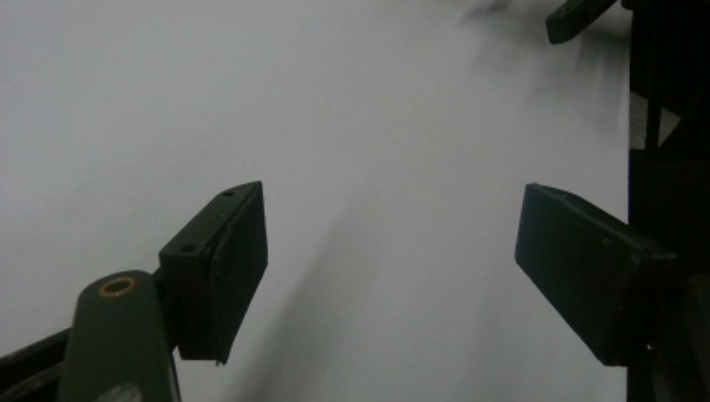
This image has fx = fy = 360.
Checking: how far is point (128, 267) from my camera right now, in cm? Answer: 14.1 cm.
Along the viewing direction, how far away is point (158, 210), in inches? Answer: 6.1 in.
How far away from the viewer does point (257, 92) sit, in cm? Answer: 20.1 cm.
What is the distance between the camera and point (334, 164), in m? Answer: 0.185 m.
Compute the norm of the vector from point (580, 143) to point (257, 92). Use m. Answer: 0.200 m.
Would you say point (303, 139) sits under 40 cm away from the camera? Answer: Yes.
